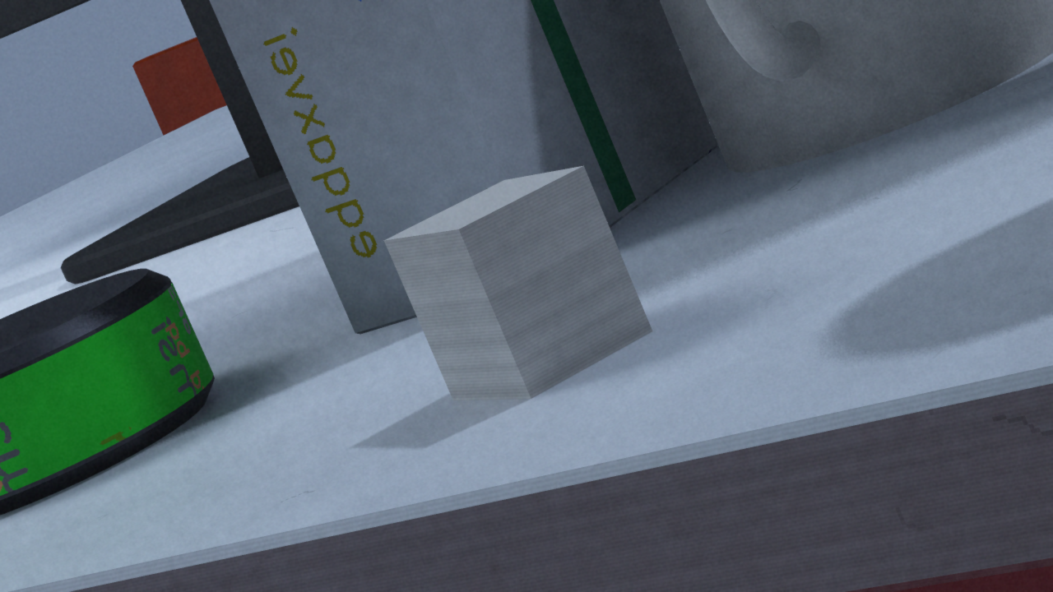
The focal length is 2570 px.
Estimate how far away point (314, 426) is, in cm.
54.4
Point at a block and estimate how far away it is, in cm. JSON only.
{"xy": [519, 286], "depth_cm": 48.3}
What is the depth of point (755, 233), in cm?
55.0
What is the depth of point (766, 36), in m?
0.576
